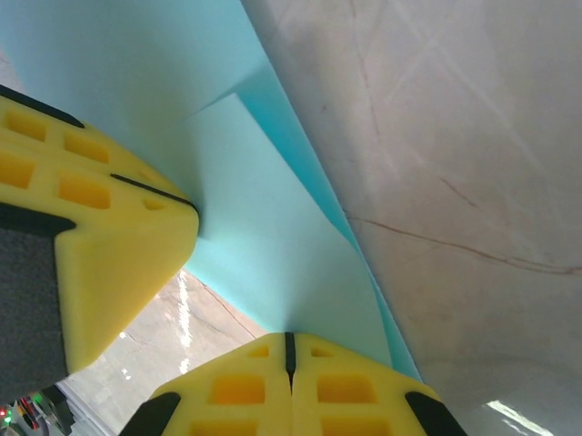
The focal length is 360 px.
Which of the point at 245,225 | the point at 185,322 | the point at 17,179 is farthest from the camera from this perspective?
the point at 185,322

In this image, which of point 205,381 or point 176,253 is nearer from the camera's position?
point 205,381

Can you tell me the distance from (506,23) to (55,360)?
8.8cm

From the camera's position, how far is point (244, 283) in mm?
94

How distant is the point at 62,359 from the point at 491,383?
8.0 centimetres

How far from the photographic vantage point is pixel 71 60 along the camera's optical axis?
0.314 feet

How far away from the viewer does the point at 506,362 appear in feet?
0.205

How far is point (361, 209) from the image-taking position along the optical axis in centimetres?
6.6

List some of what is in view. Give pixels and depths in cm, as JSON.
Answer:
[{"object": "paper", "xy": [272, 236], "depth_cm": 8.1}, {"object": "desk", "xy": [454, 182], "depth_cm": 5.4}]

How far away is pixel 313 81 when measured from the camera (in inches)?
2.37

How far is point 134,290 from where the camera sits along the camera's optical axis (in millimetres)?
75

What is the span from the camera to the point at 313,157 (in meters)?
0.066

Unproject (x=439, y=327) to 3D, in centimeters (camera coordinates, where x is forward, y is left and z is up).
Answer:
(6.7, -2.9, -2.0)

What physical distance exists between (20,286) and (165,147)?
4.6 cm

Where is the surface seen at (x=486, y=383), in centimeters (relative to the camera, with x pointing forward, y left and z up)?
(6.7, -3.8, -3.1)

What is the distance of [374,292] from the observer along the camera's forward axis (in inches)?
2.81

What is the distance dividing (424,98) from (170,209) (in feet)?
0.187

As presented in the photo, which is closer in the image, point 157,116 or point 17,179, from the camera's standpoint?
point 17,179
